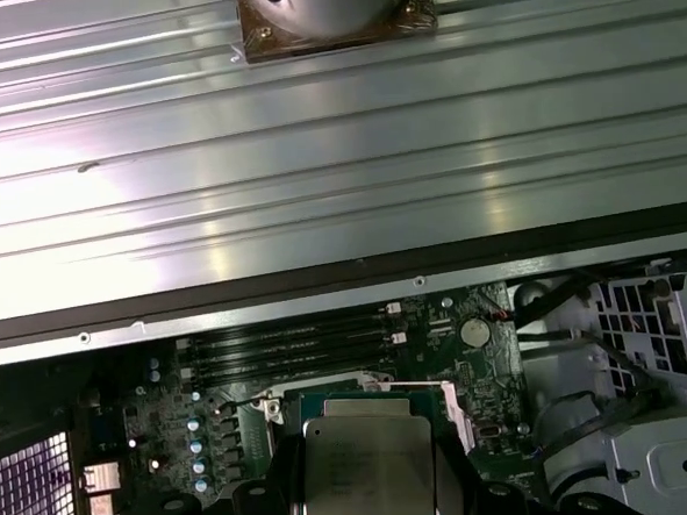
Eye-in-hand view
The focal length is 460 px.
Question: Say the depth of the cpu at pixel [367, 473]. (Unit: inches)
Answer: 5.9

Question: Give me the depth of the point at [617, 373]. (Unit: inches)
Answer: 12.7

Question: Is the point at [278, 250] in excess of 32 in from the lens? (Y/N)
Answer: N

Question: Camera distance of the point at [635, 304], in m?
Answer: 0.290

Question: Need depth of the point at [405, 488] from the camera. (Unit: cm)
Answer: 14.8

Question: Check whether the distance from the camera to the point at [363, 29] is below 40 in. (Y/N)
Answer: Y

